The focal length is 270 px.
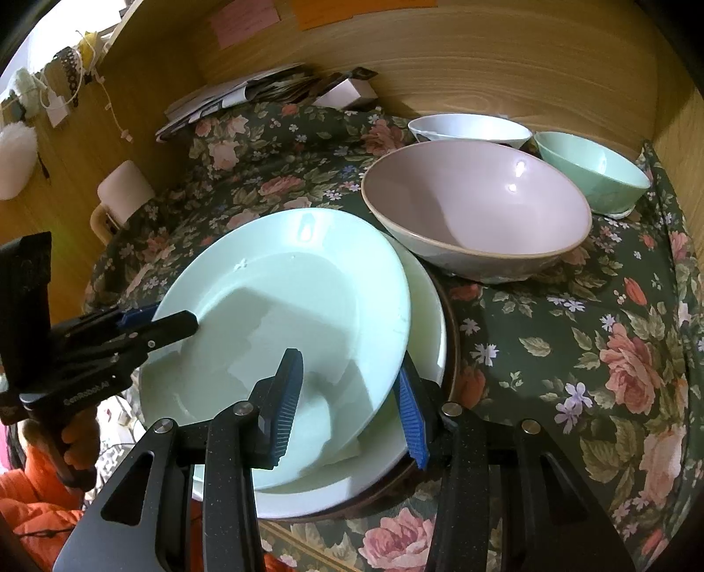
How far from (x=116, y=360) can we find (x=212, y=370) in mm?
59

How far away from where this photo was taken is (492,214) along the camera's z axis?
0.185m

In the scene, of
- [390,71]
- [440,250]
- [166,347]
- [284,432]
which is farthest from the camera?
[390,71]

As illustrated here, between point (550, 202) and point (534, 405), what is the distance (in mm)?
138

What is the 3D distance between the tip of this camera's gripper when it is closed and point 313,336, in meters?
0.024

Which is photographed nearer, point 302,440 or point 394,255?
point 302,440

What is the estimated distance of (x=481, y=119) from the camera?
10.28 inches

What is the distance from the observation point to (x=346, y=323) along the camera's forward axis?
135 mm

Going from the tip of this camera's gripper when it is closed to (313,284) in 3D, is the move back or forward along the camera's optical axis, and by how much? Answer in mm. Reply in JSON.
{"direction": "forward", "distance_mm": 31}

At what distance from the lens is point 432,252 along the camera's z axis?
0.123 metres

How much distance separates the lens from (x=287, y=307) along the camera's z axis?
0.157 meters

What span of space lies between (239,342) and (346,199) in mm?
175

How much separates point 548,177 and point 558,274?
0.072 meters

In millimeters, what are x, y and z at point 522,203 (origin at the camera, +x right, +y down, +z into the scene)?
(137, -69, 170)

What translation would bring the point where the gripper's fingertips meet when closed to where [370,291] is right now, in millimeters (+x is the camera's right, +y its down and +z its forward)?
(11, -37, 6)

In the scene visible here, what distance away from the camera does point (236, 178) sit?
372 millimetres

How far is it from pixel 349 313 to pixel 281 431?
7.3cm

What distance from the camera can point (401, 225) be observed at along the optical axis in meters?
0.169

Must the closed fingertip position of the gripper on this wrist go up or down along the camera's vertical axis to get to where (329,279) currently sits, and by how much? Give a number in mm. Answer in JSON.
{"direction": "up", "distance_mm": 44}

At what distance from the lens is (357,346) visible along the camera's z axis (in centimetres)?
12.2

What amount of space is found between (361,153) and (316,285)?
25.1 cm

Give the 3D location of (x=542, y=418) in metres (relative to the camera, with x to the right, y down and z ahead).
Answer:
(0.095, 0.060, 0.096)

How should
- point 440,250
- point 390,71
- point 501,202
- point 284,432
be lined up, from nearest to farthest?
point 284,432
point 440,250
point 501,202
point 390,71

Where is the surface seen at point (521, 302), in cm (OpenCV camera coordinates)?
(10.6, 0.6, 14.0)

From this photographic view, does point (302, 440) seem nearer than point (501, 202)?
Yes

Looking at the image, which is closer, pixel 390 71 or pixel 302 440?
pixel 302 440

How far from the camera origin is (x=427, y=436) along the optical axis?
6.7 cm
